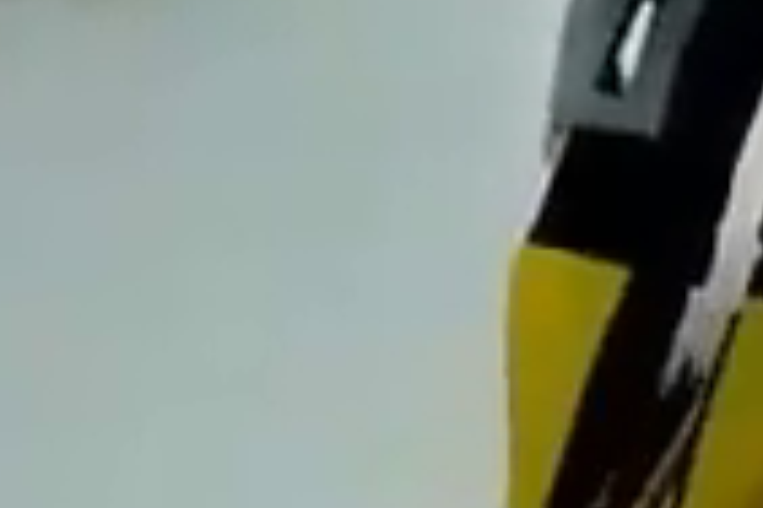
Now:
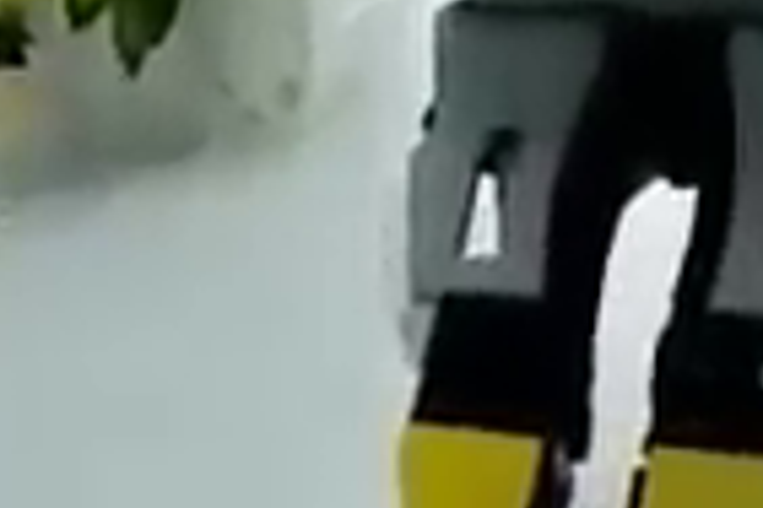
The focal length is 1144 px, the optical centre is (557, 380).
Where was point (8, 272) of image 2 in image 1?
[97, 12]
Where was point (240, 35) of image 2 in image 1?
out of view
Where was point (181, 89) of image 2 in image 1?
out of view
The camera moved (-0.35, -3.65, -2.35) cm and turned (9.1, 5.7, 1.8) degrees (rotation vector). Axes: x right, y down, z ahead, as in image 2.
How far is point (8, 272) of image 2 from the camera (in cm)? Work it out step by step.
In image 1: (97, 12)
Lens distortion: too large to triangulate
Depth by eye ≈ 52.1 cm
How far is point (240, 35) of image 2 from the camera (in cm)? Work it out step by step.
In image 1: out of view, so can't triangulate
Depth by eye ≈ 67.0 cm
